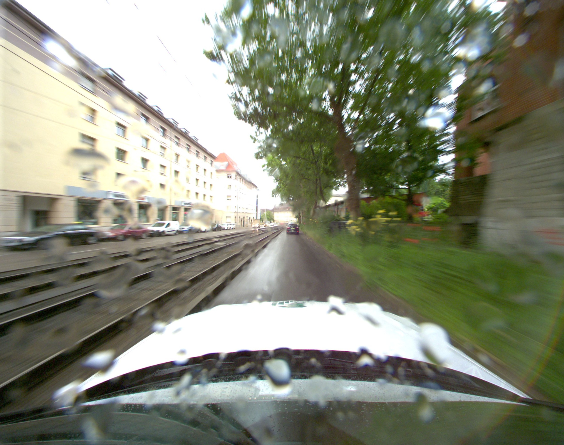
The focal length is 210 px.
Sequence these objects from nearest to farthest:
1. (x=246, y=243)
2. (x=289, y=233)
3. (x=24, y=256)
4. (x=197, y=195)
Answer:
(x=24, y=256) < (x=246, y=243) < (x=289, y=233) < (x=197, y=195)

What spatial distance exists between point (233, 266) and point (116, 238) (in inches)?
576

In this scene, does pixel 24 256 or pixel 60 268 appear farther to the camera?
pixel 24 256

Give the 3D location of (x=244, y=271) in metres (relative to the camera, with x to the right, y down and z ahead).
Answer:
(-1.46, 1.76, 7.46)

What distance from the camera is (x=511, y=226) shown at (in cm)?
714

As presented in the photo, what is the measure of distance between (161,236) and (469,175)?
98.6 feet

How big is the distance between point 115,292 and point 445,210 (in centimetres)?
2607

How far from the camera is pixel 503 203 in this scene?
7426mm

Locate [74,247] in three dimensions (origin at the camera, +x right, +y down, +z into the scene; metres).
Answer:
(-14.22, 1.74, 14.21)

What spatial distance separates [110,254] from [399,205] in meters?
19.7

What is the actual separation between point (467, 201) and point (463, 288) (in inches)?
759

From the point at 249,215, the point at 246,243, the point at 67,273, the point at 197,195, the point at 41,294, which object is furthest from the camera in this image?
the point at 249,215

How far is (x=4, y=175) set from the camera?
1415 centimetres

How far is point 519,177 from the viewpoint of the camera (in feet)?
23.0

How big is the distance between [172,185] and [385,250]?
34879mm

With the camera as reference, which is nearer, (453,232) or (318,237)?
(453,232)

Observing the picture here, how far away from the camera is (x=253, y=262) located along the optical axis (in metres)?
9.17

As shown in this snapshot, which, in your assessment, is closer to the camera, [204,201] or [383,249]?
[383,249]

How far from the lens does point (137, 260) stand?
966 centimetres

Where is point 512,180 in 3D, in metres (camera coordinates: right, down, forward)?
(7.69, -1.37, 7.15)

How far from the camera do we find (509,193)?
722 cm

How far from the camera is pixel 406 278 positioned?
445 cm

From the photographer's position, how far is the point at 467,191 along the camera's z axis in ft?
56.8
